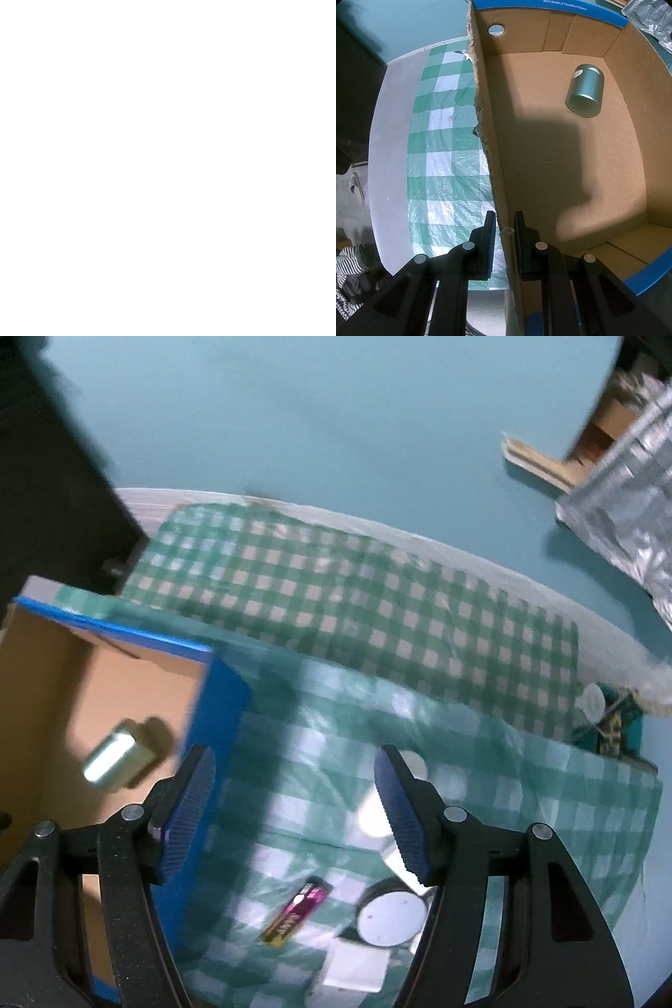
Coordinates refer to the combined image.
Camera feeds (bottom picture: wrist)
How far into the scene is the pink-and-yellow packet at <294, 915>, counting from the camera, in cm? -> 21.2
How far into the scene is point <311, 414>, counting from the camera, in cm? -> 42.3
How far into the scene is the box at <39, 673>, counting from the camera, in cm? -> 21.9
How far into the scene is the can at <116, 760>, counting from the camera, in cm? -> 21.3
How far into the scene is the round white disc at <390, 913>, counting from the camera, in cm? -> 20.0
